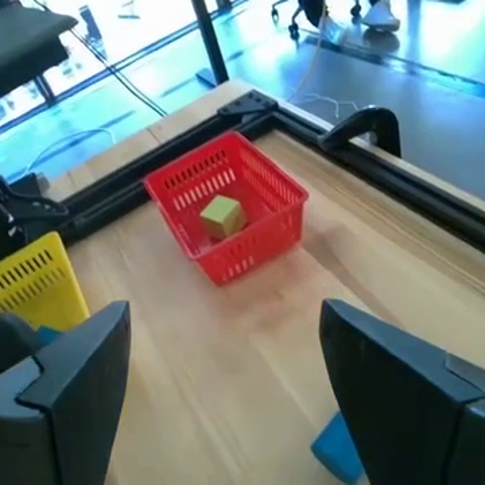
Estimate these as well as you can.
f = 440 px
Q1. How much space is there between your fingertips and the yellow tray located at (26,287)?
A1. Roughly 403 mm.

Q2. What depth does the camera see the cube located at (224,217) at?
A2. Roughly 421 mm.

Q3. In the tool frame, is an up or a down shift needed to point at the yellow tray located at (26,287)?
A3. Down.

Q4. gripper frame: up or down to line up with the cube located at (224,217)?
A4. Down.

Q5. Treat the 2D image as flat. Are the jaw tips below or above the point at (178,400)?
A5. Above.

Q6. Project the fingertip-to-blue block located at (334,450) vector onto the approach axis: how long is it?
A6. Roughly 94 mm.

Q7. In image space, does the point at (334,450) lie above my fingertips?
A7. No.

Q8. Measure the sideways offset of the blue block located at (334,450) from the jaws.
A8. Right 72 mm.

